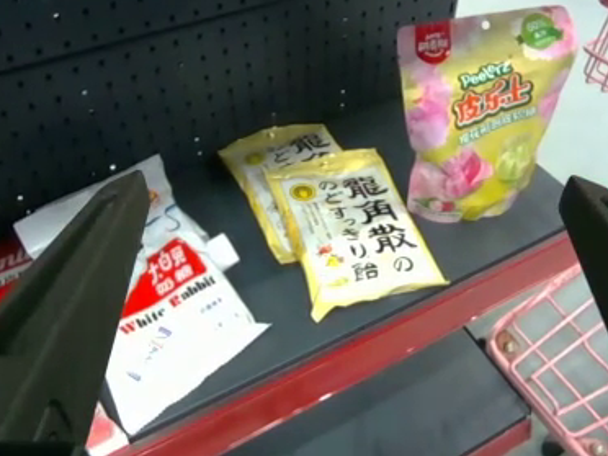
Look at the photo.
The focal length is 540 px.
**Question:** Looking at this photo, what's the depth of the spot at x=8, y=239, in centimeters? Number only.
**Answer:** 55.7

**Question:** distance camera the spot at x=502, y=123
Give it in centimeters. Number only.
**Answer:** 50.6

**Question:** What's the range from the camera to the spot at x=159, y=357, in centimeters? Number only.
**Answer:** 44.0

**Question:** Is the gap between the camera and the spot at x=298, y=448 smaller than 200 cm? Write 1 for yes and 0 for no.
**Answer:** 1

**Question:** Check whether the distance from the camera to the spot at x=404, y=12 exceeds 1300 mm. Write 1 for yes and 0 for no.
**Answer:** 0

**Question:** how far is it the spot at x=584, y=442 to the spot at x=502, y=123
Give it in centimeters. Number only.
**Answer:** 55.9

